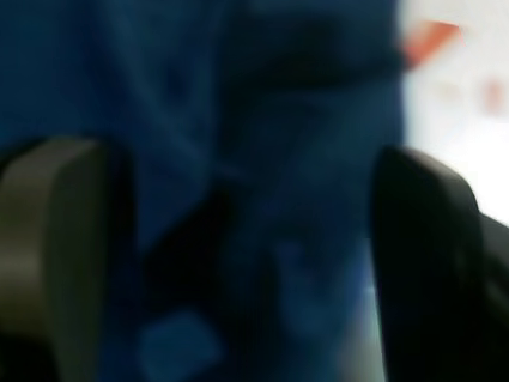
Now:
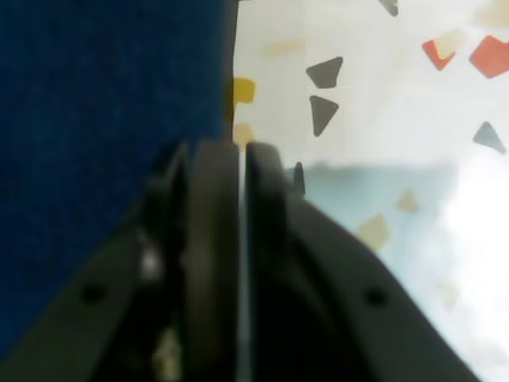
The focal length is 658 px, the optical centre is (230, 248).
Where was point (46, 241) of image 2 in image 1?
[252, 381]
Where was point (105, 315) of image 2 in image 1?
on the gripper
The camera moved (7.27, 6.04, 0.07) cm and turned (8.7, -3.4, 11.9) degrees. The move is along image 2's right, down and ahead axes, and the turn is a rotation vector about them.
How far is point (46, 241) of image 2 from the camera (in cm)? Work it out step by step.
In image 1: (252, 381)
Lens distortion: small
Without the rotation = (252, 381) rotated by (-8.7, 3.4, -11.9) degrees = (332, 477)
Disparity in x = 332 - 46 = 286 px
Pixels from centre = 332 - 230 = 102 px
Depth = (focal length · move right - pixels from centre · move ahead) / disparity = (658 · 7.27 - 102 · 0.07) / 286 = (4783.66 - 7.14) / 286 = 4776.52 / 286 = 16.7 cm
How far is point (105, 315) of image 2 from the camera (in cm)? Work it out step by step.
In image 1: it moves with the camera, so can't triangulate
Depth by eye ≈ 8.2 cm
